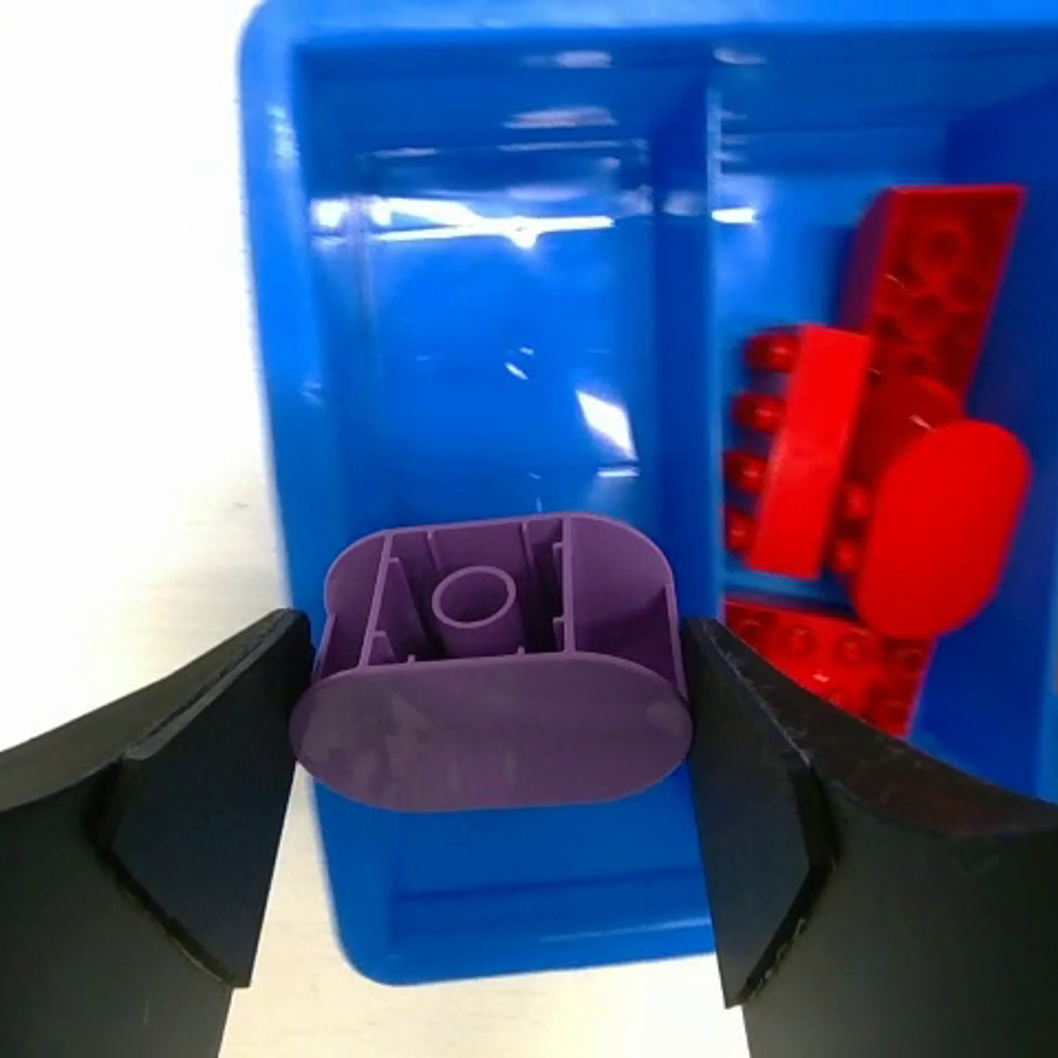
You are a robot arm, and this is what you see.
> Counting pixel columns from the left edge, does the red lego at (796,430) sit in a higher-numbered column than the purple studded lego at (499,671)?
yes
> Suppose someone insists the red lego at (796,430) is not farther from the camera than the purple studded lego at (499,671). Are they wrong or right?
wrong
> In a depth map where nearer surfaces are rendered brighter, which of the red lego at (796,430) or the purple studded lego at (499,671) would appear brighter?
the purple studded lego
> Sliding a ruler held flat across the picture from its top edge downward, which of the red lego at (796,430) or the purple studded lego at (499,671) does the ruler reach first?
the red lego
> Sliding the red lego at (796,430) away from the purple studded lego at (499,671)? Push it left or right, as the camera sees it?
right
